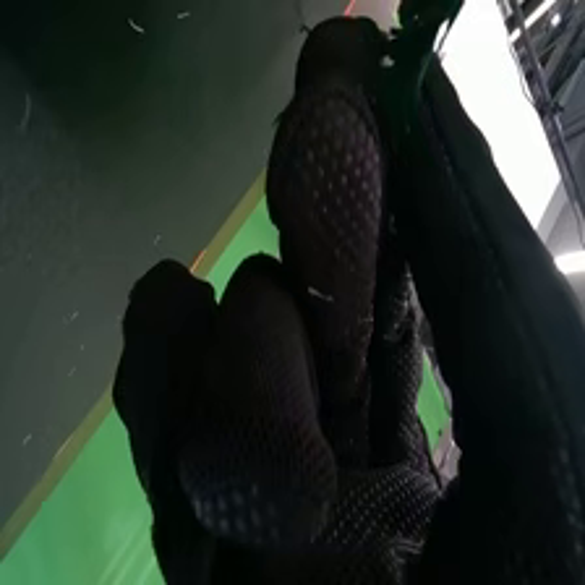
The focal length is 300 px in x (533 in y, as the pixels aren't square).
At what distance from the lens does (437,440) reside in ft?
4.914

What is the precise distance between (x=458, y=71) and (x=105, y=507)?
2742 millimetres

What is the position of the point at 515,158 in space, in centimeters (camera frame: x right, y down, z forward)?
(193.3, -65.2, 256.2)

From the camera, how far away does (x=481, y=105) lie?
7.888ft

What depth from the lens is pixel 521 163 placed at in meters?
2.588

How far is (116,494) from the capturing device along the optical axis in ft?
3.631

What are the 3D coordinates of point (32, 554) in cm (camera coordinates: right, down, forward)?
(-90.7, 51.5, 101.4)

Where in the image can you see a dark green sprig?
[421, 30]

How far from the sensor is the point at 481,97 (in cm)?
240.3

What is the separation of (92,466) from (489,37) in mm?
3129

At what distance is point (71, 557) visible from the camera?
1.043 m

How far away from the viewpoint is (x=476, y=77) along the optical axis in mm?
2381

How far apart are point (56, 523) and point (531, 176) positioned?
11.642ft

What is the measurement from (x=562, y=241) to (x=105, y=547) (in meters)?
3.705

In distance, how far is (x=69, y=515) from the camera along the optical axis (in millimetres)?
1055
